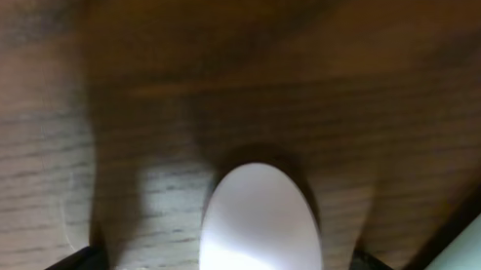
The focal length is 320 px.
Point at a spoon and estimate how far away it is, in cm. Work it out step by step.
Location: (260, 238)
Endpoints: (200, 249), (320, 249)
Apparent size = 320 - 200 = 120 px
Actual size ≈ 3.3 cm
Depth = focal length × actual size / apparent size = 320 × 3.3 / 120 = 8.8 cm
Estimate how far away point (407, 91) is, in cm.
7.3
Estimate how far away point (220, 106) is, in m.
0.075
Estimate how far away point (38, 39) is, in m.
0.070
